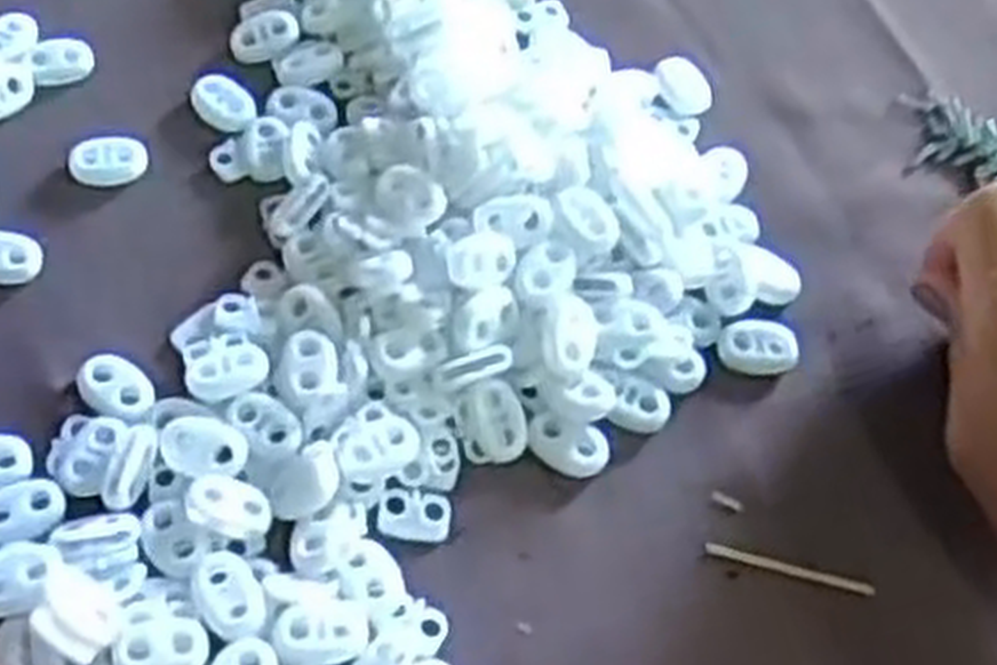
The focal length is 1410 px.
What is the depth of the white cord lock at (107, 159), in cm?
42.1
